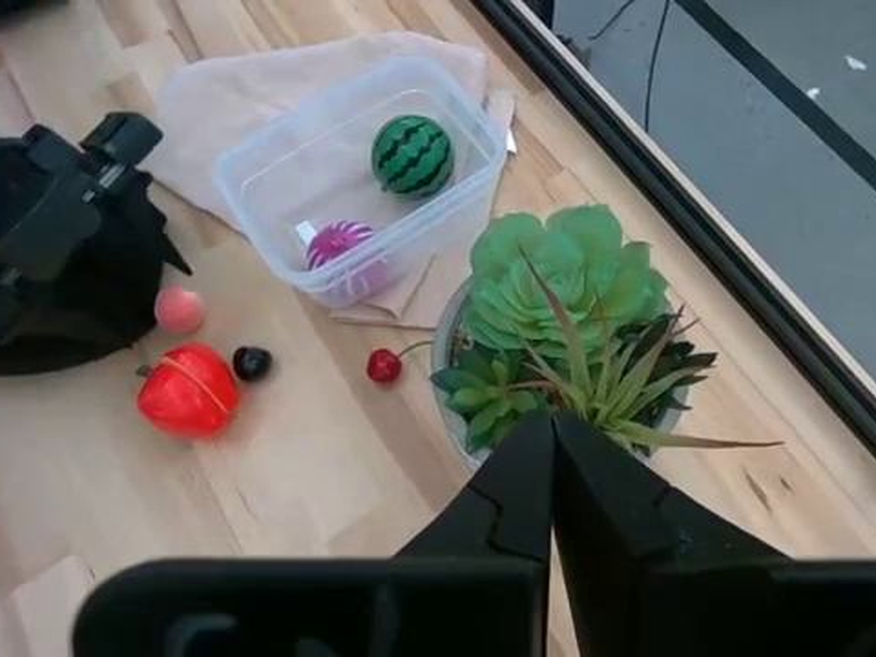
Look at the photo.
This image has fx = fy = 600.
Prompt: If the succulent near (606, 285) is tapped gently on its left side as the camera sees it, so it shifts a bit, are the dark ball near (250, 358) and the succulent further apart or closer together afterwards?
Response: Further apart.

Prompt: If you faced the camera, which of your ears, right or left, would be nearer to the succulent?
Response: Left.

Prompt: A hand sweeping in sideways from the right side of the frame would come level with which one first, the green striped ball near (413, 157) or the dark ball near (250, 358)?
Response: The green striped ball.

